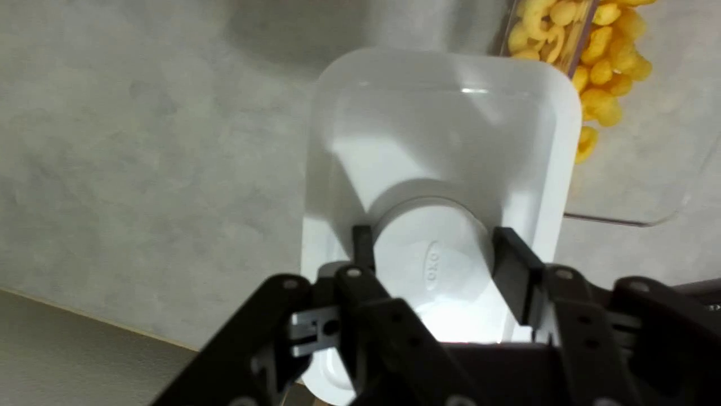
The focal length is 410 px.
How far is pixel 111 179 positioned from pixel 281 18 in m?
0.250

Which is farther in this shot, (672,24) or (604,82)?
(672,24)

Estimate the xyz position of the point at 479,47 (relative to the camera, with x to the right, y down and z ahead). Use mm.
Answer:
(105, -141, 369)

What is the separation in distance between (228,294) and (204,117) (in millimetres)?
214

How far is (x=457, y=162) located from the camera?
0.529 ft

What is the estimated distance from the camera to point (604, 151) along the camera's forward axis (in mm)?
412

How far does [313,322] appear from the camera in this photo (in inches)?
4.53

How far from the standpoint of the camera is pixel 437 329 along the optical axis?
179mm

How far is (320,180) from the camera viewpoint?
0.159m

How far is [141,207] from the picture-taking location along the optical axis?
1.488 ft

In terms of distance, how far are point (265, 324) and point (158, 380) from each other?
1.823ft

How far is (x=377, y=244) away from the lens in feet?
0.519

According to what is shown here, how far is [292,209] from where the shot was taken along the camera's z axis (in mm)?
445

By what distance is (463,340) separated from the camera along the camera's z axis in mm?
188

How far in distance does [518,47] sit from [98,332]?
0.581m

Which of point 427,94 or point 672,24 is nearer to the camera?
point 427,94

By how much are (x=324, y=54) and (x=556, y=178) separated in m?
0.272

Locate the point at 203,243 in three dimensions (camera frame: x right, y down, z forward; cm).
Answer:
(-17.9, 4.3, 47.0)

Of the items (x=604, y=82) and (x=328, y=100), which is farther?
(x=604, y=82)

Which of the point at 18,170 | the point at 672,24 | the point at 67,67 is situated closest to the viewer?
the point at 672,24

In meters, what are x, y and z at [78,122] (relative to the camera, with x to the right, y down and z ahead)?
(-0.283, -0.083, 0.415)

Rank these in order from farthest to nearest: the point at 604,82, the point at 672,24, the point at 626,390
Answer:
the point at 672,24 > the point at 604,82 > the point at 626,390

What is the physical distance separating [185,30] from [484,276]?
0.349 m
